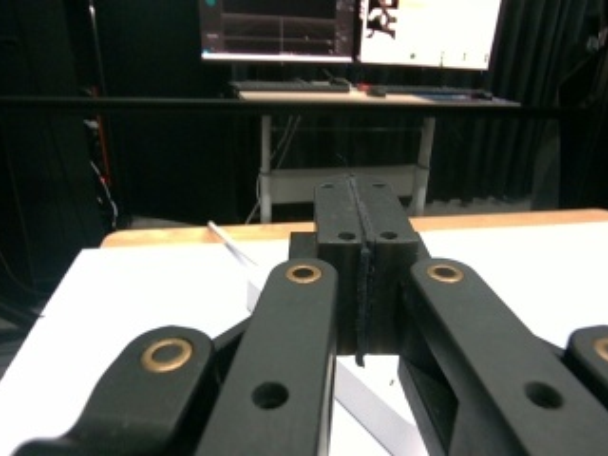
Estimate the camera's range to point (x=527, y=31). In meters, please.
about 2.431 meters

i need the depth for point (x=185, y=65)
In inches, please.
about 73.2 inches

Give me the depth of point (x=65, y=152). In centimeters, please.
about 137.6 centimeters

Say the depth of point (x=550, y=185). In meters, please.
about 1.581 meters

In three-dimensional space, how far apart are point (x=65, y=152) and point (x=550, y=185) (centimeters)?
about 176.4 centimeters

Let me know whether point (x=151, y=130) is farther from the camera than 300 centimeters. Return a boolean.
false

